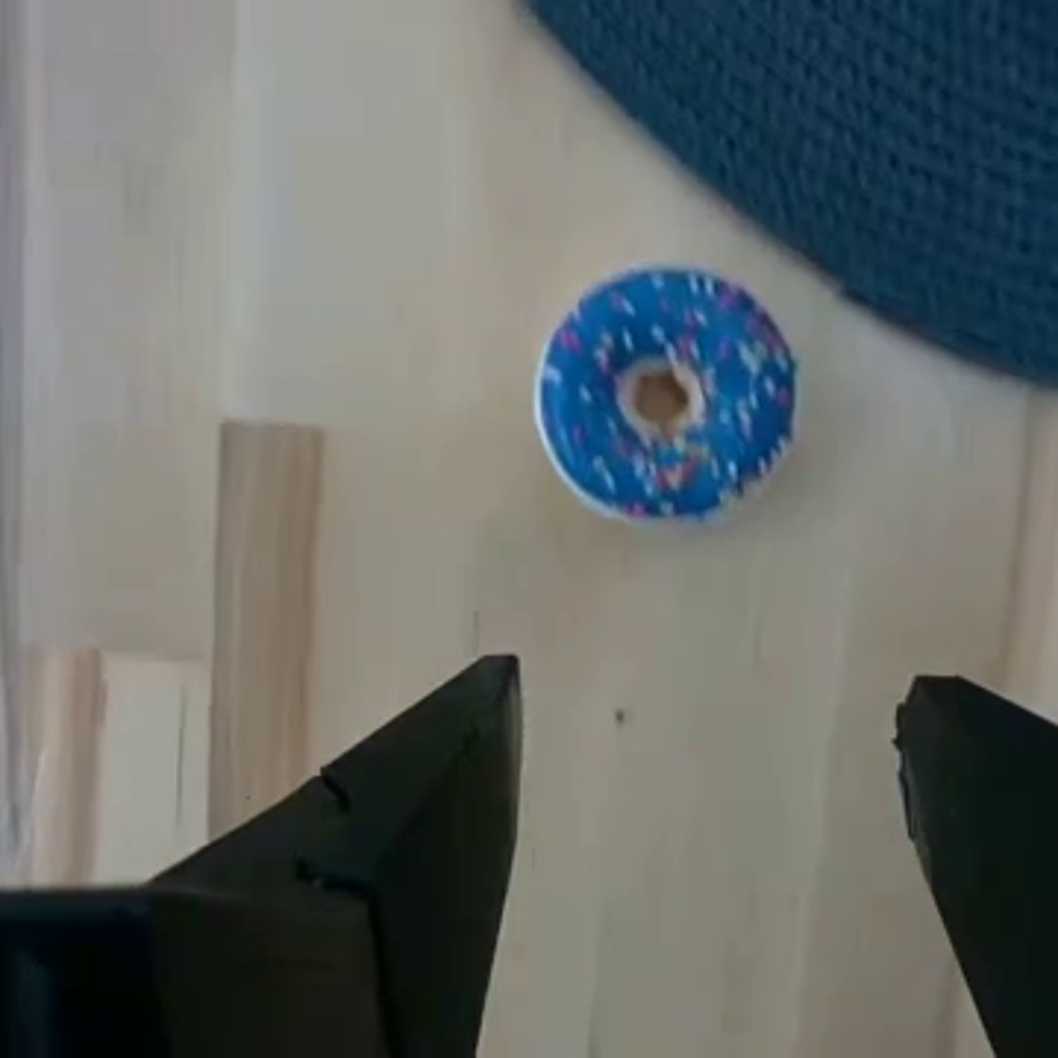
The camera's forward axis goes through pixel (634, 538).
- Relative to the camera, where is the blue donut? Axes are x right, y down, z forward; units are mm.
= [6, -31, 172]
